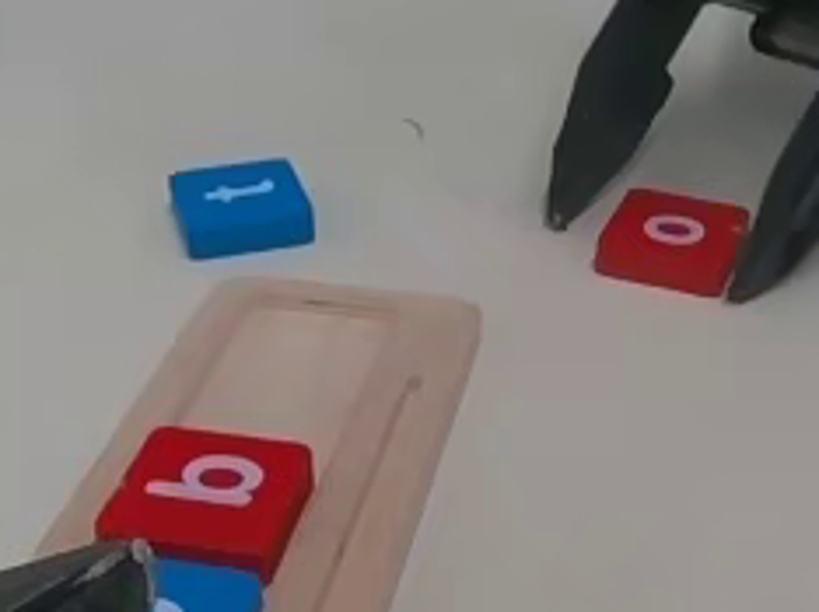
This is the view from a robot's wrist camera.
The blue block located at x=236, y=208 is approximately 31 mm in width.
From where the picture was taken, the wooden tray is about 288 mm away.
